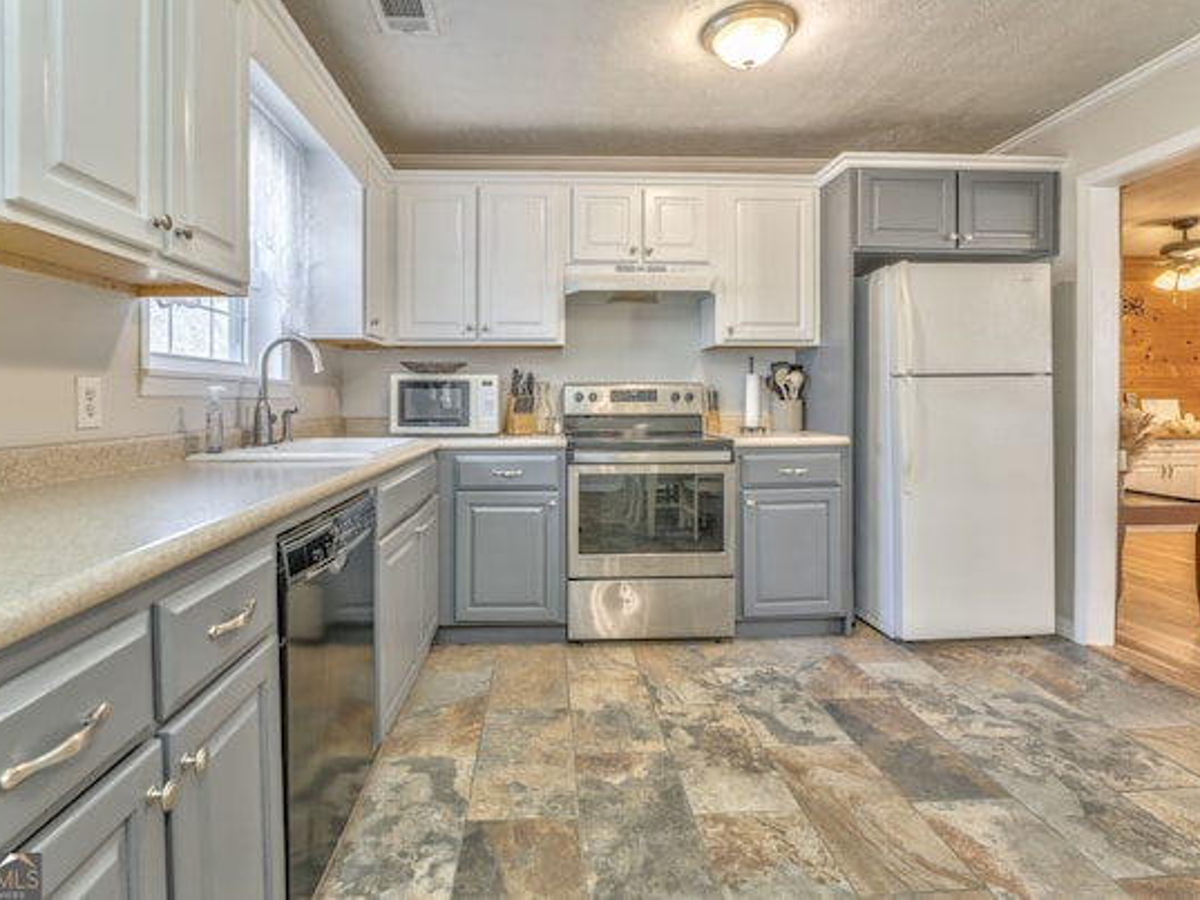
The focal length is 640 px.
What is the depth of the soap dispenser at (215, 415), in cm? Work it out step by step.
Edges: (214, 385), (214, 453)
Real size ≈ 21.0 cm
Apparent size = 453 − 385 = 68 px
Depth = focal length × real size / apparent size = 640 × 21.0 / 68 = 197.6 cm
